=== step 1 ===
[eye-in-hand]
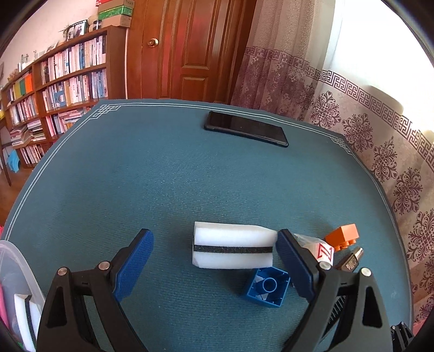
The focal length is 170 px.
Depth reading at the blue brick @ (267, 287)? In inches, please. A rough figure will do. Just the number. 4
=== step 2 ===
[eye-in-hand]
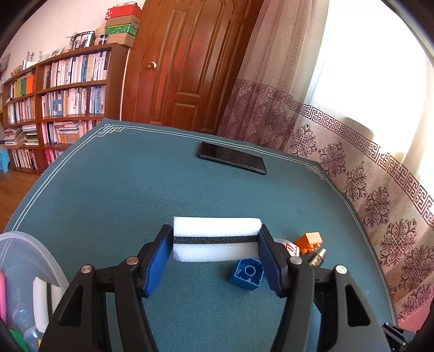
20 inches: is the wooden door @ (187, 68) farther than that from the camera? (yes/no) yes
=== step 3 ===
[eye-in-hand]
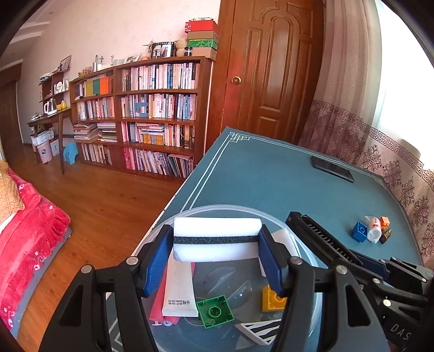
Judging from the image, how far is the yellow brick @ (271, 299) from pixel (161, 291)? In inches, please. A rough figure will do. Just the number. 5
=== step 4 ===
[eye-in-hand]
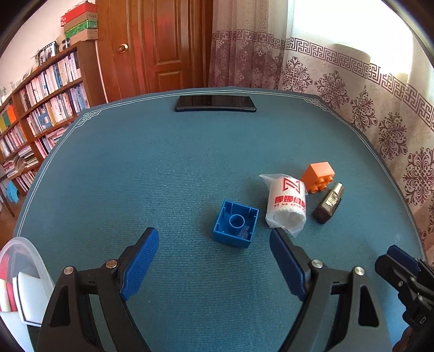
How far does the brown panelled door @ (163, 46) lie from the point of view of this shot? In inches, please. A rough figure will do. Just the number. 31
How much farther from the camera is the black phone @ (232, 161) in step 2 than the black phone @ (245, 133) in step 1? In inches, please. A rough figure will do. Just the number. 3
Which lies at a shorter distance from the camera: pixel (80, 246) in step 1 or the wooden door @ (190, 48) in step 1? pixel (80, 246) in step 1
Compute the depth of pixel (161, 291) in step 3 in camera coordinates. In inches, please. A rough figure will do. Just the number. 6
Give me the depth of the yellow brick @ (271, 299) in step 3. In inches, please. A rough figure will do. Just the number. 6
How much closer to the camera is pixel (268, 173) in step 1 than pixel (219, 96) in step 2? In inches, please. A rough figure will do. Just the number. 35
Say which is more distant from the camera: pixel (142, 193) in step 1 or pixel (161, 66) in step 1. pixel (161, 66) in step 1
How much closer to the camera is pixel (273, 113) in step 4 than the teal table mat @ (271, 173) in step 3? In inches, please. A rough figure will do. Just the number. 3
